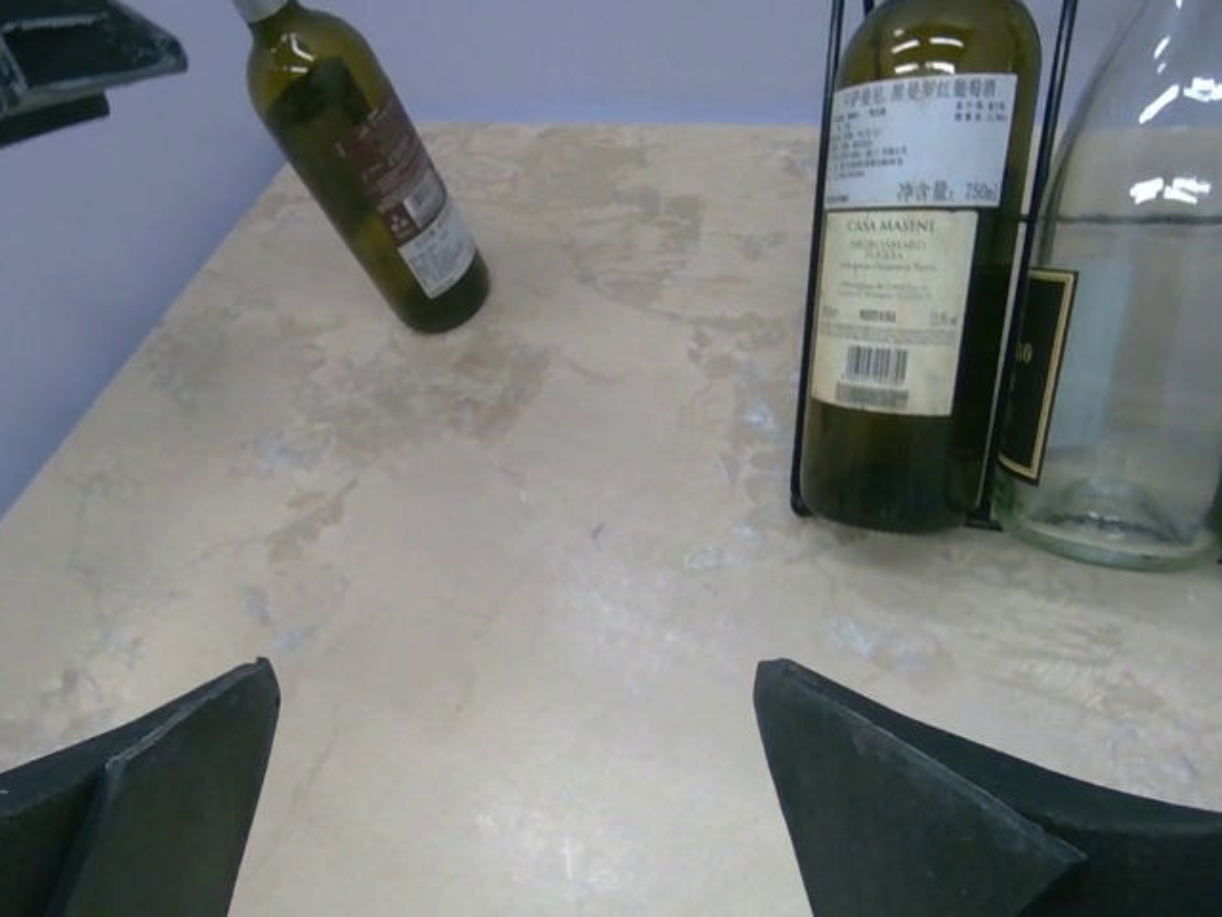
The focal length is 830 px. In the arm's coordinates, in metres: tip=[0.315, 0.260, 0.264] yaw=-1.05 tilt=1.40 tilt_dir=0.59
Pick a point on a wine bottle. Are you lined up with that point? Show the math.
Wine bottle: at (1179, 211)
Spot straight below the gripper: (741, 905)
Error right in the image ≈ 0.204 m
Error up in the image ≈ 0.181 m
Image right, in the arm's axes = (cos(yaw), sin(yaw)) = (cos(-1.05), sin(-1.05)) = (0.498, -0.867)
Image up, in the arm's axes = (-sin(yaw), cos(yaw)) = (0.867, 0.498)
Move = error right × image right + error up × image up = 0.204 × (0.498, -0.867) + 0.181 × (0.867, 0.498) = (0.259, -0.087) m
Target = tip + move = (0.315, 0.260) + (0.259, -0.087) = (0.574, 0.173) m
Distance to move = √(0.259² + (-0.087)²) = 0.273 m
Lined up (within 0.02 m)? 0.273 ≥ 0.02, so no
